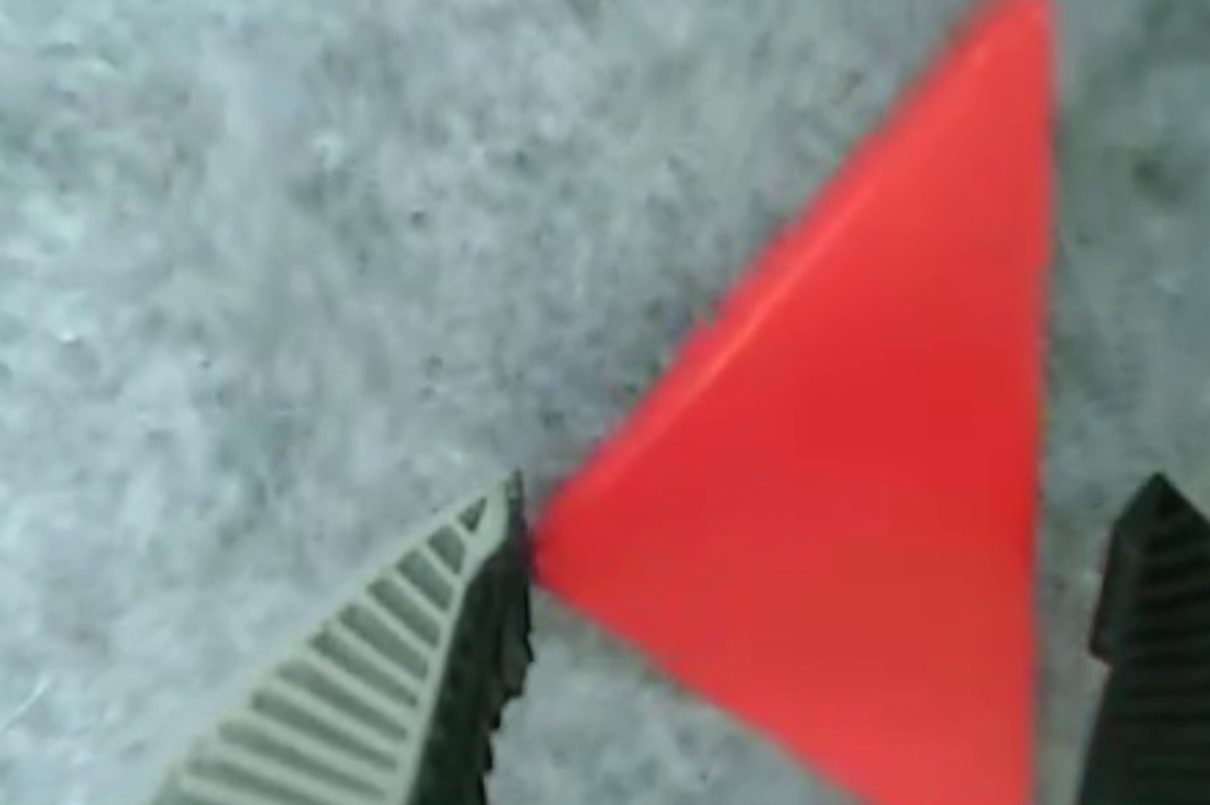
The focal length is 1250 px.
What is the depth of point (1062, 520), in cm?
11.2
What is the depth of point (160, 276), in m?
0.101
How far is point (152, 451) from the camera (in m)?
0.107
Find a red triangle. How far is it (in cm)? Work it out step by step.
Position in the image: (807, 520)
Edges: (626, 424), (1035, 437)
Size in the image = √((1035 − 626)² + (437 − 424)²) = 409 px
Physical size ≈ 3.3 cm
Depth = focal length × physical size / size in the image = 1250 × 3.3 / 409 = 10.1 cm
